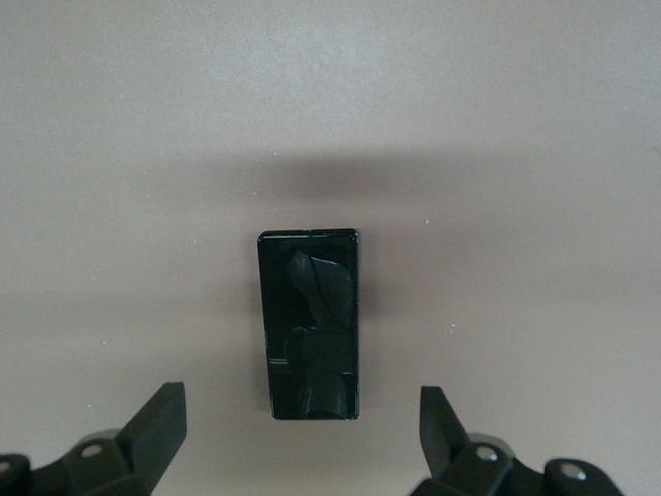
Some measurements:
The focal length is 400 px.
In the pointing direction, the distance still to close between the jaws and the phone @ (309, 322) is 13.2 cm.
